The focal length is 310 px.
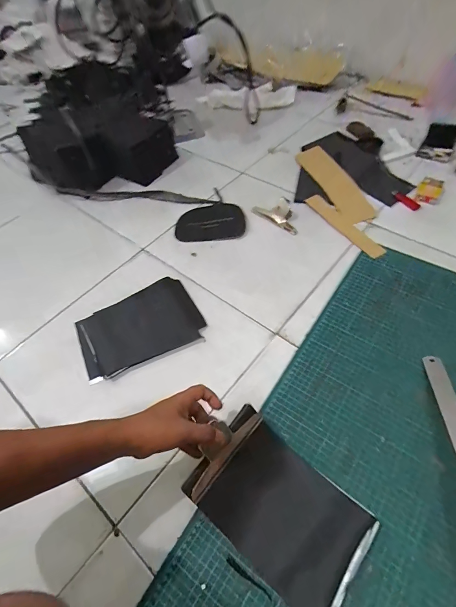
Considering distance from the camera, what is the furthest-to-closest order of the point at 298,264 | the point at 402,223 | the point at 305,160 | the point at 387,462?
the point at 305,160 → the point at 402,223 → the point at 298,264 → the point at 387,462

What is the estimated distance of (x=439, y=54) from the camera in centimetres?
133.6

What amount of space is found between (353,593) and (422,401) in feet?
0.94

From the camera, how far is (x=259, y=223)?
784 millimetres

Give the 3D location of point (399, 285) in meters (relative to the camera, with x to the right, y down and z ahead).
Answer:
(0.361, -0.039, 0.658)

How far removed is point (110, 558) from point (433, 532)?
0.44 m

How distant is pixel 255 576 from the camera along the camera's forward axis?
1.327 ft

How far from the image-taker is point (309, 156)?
915 millimetres

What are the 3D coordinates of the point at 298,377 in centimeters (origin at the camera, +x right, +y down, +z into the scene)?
(12.5, 13.1, 55.4)

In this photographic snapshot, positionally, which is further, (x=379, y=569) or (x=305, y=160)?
(x=305, y=160)

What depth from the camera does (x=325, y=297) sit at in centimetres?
65.2

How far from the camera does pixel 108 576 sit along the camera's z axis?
414 millimetres

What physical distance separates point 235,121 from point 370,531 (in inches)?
49.69

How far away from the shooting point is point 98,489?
47.8cm

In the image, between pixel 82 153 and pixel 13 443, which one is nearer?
pixel 13 443

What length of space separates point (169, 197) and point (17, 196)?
624 mm

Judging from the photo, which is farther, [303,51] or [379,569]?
[303,51]

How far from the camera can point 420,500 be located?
1.438ft

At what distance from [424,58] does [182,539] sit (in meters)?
1.90

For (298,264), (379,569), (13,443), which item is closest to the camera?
(13,443)

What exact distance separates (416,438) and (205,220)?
648 mm

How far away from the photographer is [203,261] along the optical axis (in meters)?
0.74

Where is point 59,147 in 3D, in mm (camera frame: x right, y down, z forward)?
(-504, -466, 933)
